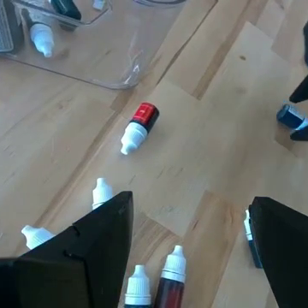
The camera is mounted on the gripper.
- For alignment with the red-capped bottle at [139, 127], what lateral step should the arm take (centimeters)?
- Left by 3.5 cm.
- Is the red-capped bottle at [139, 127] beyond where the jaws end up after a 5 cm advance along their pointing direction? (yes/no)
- Yes.
